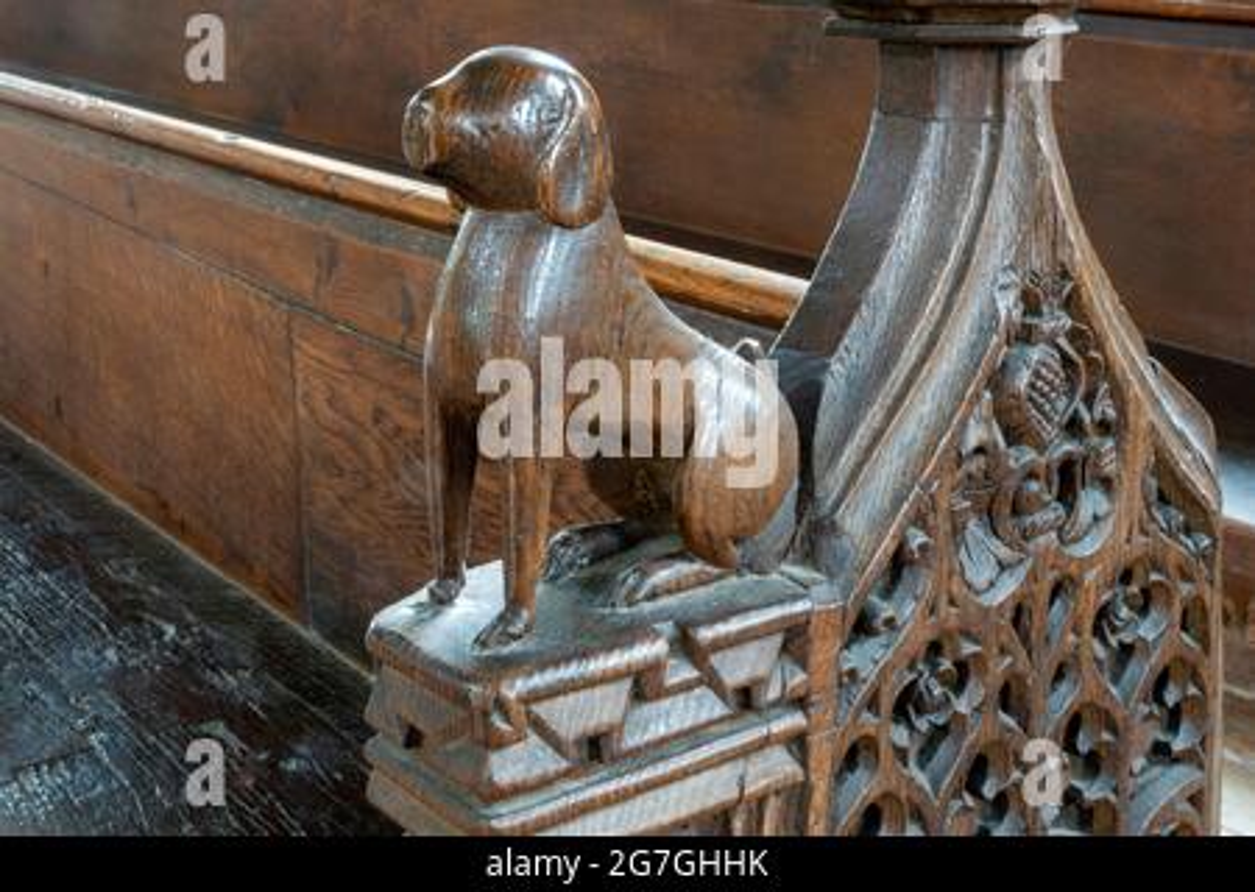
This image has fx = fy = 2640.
camera range to the carved wooden plinth at (x=592, y=714): 1.2 meters
foreground pick, the point at (x=1044, y=586) vs the point at (x=567, y=642): the point at (x=567, y=642)
the point at (x=955, y=319) camera distance: 1.4 meters
depth at the carved wooden dog at (x=595, y=310): 1.2 meters
